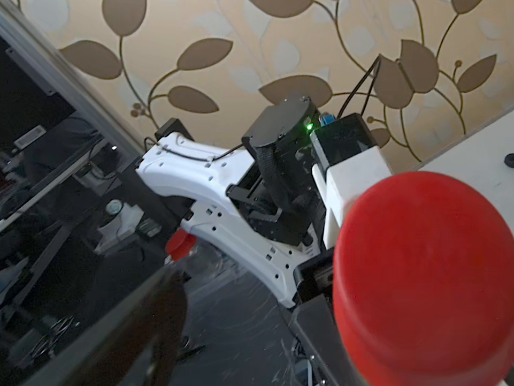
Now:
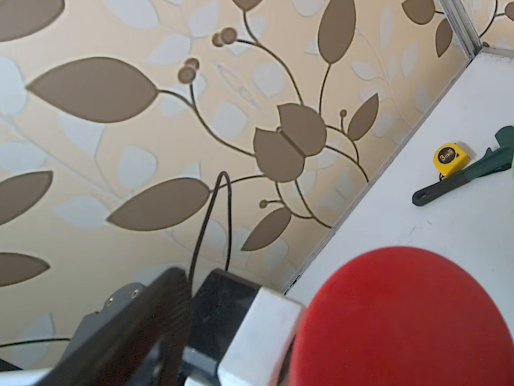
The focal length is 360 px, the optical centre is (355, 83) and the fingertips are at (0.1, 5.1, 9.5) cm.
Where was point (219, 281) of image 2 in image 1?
[355, 122]
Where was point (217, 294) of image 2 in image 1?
[350, 128]
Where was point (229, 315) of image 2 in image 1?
[349, 146]
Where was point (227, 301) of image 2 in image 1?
[353, 137]
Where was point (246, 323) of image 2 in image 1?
[355, 158]
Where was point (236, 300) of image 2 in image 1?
[358, 140]
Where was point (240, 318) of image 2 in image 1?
[354, 153]
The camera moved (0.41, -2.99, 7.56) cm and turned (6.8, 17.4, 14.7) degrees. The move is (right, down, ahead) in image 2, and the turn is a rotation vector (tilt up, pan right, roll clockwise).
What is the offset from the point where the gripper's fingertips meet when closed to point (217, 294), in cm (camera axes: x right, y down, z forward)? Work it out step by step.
Same point in image 1: (350, 128)
Lens distortion: small, but non-square pixels can throw off triangulation
Depth by eye ≈ 15.5 cm
Right of the camera ≈ -6.0 cm
Down from the camera ≈ 8.5 cm
Offset = (right, down, depth) - fingertips = (-6.0, 8.5, 15.5) - (0.1, 5.1, 9.5) = (-6.1, 3.4, 6.0) cm
Between the fingers? no
